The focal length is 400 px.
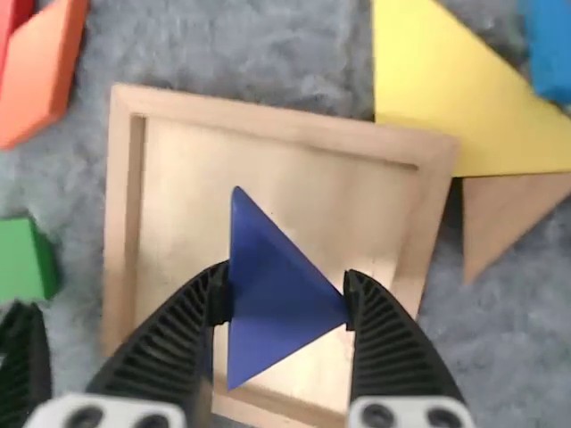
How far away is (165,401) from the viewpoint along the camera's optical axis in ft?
0.245

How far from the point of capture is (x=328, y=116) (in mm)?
140

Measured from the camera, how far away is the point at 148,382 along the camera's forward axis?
7.8 centimetres

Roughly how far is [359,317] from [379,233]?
0.139 ft

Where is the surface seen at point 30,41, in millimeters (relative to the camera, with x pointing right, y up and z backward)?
(-107, 70, -163)

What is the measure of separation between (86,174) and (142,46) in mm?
58

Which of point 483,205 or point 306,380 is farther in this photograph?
point 306,380

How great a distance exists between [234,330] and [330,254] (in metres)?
0.046

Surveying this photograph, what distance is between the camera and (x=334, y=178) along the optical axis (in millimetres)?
142

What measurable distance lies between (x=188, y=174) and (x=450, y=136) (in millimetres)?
95

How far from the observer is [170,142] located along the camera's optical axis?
0.157 metres

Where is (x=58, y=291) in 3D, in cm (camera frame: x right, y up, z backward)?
(-10.8, -3.5, -18.4)

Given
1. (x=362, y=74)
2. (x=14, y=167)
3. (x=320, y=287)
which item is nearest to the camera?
(x=320, y=287)

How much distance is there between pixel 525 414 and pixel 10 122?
0.229m

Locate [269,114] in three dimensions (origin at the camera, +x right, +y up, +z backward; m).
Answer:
(-0.009, 0.034, -0.138)

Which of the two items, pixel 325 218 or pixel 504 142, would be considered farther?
pixel 325 218

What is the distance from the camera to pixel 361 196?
14.0cm

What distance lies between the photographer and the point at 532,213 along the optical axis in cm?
12.1

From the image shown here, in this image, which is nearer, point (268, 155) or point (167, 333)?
point (167, 333)

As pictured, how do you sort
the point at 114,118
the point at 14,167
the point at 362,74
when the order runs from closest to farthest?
the point at 362,74
the point at 114,118
the point at 14,167

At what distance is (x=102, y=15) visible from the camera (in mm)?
158

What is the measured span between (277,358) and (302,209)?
5.3 centimetres

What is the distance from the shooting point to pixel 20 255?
17.6 centimetres
